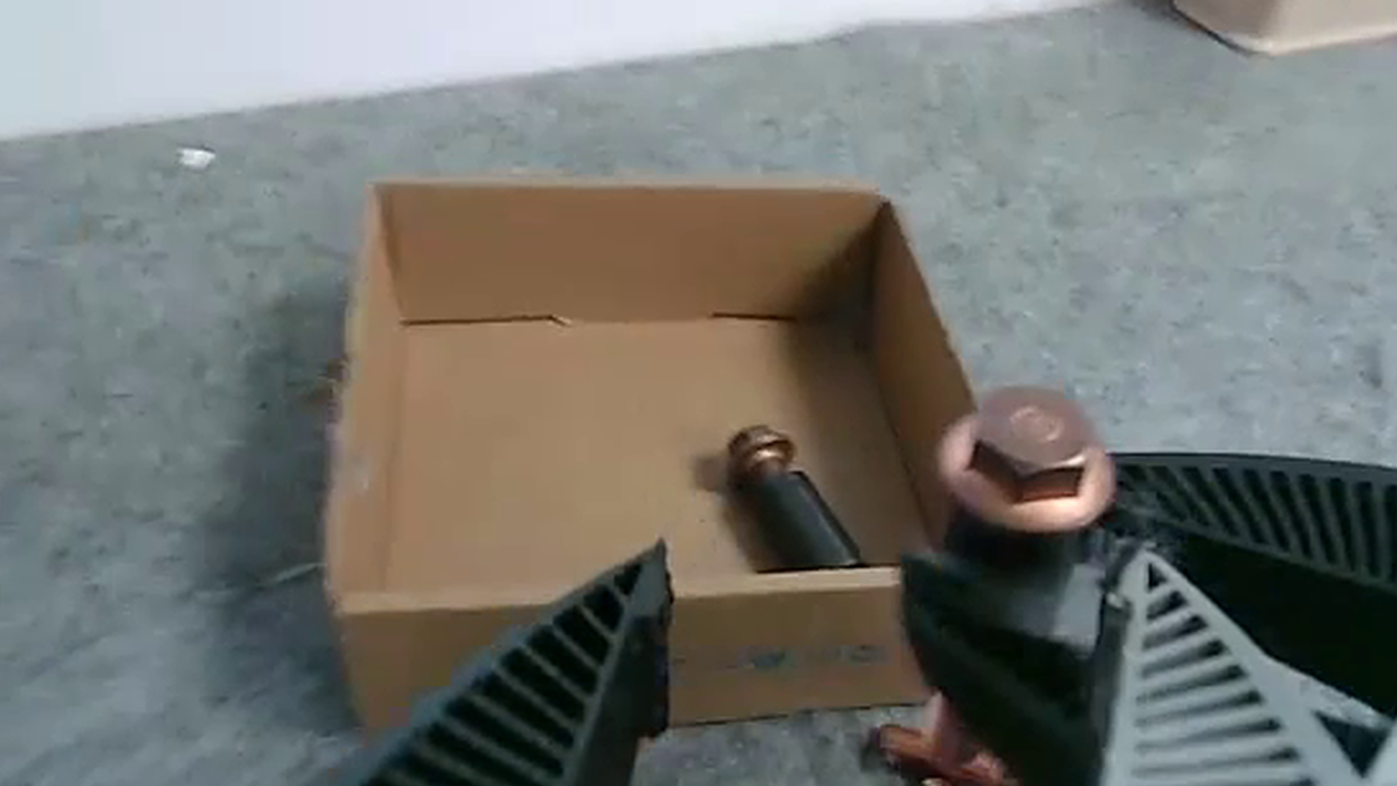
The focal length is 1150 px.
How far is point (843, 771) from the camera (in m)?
0.273
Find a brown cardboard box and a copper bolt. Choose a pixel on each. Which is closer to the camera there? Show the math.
Brown cardboard box: at (564, 341), depth ~ 36.7 cm
Copper bolt: at (1024, 464), depth ~ 13.4 cm
Comparison: 13.4 < 36.7
Answer: copper bolt
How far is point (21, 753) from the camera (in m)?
0.254
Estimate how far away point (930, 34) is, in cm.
55.4
